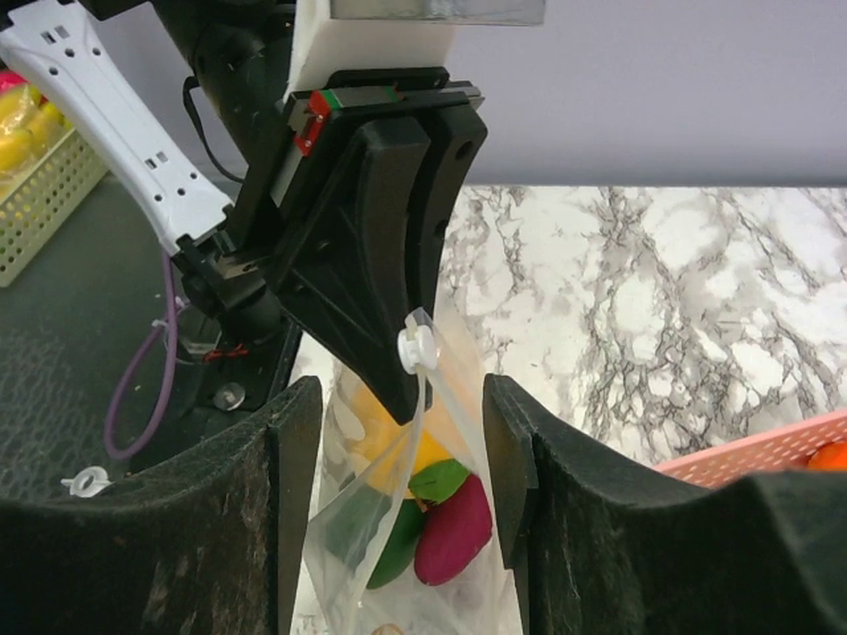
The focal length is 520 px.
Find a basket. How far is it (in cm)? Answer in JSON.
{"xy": [57, 184], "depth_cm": 68.3}
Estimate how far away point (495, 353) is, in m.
0.524
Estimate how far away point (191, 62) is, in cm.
20.0
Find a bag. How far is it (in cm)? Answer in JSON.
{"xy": [437, 539], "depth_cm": 30.3}
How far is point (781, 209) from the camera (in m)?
0.615
